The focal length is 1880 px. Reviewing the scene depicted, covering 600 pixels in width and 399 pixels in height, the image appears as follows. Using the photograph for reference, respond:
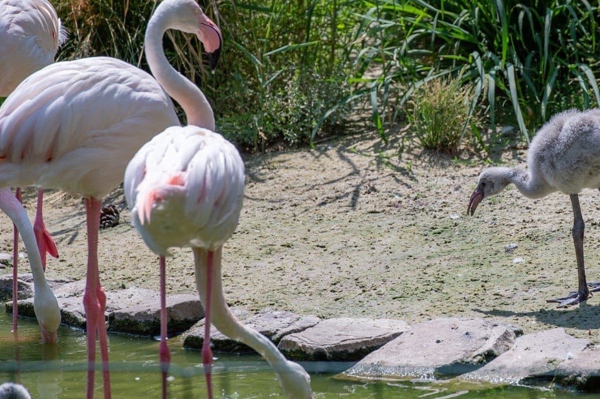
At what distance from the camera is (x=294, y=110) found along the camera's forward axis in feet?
54.2

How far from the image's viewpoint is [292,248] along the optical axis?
1315cm

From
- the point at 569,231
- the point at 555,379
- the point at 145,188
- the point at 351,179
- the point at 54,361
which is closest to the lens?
the point at 145,188

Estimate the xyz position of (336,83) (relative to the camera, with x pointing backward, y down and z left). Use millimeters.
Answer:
(-16720, -1032, -329)

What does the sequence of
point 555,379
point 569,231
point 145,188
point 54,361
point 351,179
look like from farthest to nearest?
point 351,179 → point 569,231 → point 54,361 → point 555,379 → point 145,188

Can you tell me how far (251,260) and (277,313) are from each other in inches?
88.1

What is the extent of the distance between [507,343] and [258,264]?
3.66m

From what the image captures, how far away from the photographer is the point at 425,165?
15.0m

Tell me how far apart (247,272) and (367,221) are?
152cm

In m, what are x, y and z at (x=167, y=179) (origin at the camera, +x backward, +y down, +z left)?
(-7.01, -0.07, 0.50)

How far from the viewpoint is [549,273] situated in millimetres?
11427

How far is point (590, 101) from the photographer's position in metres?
14.9

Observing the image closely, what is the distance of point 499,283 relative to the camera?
1127 centimetres

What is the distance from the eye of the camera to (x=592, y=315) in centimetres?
999

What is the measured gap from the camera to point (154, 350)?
1062cm

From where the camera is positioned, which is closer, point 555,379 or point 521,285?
point 555,379

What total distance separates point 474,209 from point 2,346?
3.36 meters

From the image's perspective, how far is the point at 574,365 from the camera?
8.40 m

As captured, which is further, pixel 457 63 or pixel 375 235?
pixel 457 63

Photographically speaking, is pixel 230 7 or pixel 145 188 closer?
pixel 145 188

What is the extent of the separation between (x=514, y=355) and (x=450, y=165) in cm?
610

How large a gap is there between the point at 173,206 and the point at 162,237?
0.27 metres

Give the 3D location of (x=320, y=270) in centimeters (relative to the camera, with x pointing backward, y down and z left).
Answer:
(-1224, 46, -14)
